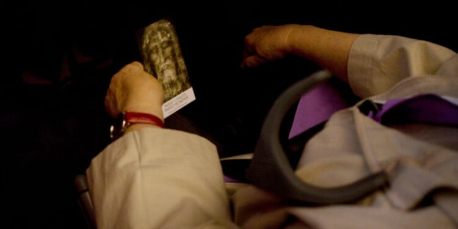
Input: Can I get the width of the leaflet with shroud image? Spell it out.
Output: Two inches
Input: How far is the leaflet with shroud image located at 165,64 located from the red bracelet located at 131,120? Spell it out.
Output: Seven inches
